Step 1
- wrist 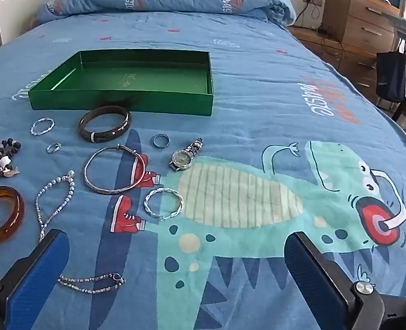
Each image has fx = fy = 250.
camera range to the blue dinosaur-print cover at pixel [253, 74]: 521 millimeters
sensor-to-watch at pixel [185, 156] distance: 290 millimeters
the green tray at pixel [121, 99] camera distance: 348 millimeters
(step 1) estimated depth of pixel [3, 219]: 203 millimeters
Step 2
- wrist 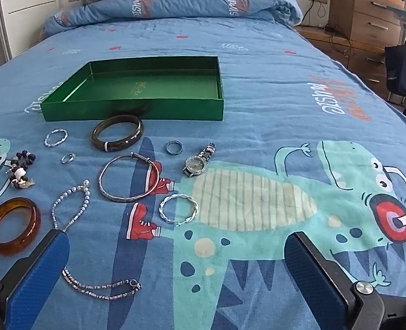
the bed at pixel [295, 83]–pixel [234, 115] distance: 218 millimeters
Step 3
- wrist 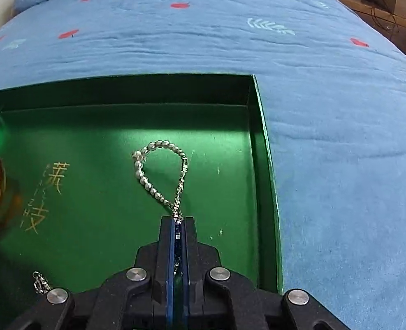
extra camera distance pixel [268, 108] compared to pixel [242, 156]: 43 millimeters
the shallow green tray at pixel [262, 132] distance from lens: 156 millimeters
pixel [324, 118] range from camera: 218 millimeters
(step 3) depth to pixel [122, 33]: 378 millimeters
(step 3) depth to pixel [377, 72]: 295 millimeters
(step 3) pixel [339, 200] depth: 160 millimeters
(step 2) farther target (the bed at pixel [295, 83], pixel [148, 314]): The bed at pixel [295, 83]
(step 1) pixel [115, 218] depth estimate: 226 millimeters
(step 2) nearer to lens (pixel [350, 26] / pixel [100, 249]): Pixel [100, 249]
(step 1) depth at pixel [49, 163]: 269 millimeters
